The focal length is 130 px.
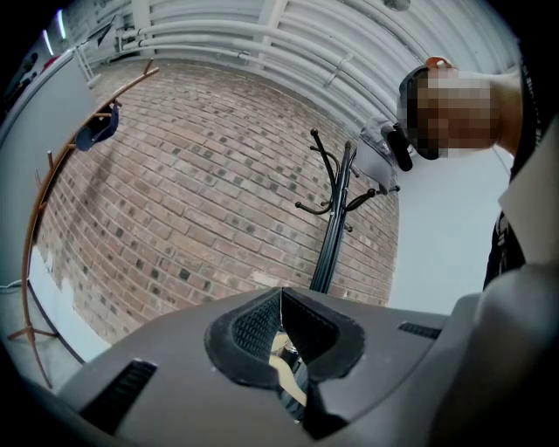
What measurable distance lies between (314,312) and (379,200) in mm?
1210

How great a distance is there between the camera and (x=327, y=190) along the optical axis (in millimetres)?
756

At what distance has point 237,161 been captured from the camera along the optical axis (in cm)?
60.9

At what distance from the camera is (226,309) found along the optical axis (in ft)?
0.21

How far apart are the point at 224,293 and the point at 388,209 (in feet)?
4.37

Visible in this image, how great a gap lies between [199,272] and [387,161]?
73.0 cm

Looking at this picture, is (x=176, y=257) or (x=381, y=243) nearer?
(x=176, y=257)

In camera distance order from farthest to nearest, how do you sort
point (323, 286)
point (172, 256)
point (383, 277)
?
point (383, 277), point (172, 256), point (323, 286)

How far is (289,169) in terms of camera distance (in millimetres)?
697

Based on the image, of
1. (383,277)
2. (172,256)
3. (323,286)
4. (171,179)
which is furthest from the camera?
(383,277)

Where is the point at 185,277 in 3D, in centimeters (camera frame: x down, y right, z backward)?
(22.0, -38.7, -44.6)

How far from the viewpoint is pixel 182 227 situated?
477mm

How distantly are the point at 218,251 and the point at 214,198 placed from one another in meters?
0.23

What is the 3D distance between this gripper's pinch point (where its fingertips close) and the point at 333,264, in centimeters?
26.4

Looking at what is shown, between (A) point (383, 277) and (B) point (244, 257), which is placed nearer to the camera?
(B) point (244, 257)

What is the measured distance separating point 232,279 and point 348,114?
1.57 m

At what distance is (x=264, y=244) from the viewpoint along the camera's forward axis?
0.58 m

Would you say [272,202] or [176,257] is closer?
[176,257]

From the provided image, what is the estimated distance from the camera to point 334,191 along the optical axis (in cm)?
38.6

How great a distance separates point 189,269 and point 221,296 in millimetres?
170

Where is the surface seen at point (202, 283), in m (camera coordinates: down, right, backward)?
(0.245, -0.320, -0.463)

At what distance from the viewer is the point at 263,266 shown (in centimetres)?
55.7

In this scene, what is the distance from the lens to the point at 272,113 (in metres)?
0.75

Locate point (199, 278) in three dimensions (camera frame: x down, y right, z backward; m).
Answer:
(0.227, -0.331, -0.464)

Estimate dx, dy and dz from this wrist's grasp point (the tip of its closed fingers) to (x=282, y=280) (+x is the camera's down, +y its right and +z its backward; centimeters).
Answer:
(20.9, -0.1, -46.2)

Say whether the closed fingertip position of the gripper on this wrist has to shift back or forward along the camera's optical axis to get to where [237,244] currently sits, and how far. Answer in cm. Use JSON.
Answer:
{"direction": "forward", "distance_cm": 43.0}

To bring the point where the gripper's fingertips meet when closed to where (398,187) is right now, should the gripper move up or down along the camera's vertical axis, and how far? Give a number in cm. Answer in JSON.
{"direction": "up", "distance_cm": 17.9}
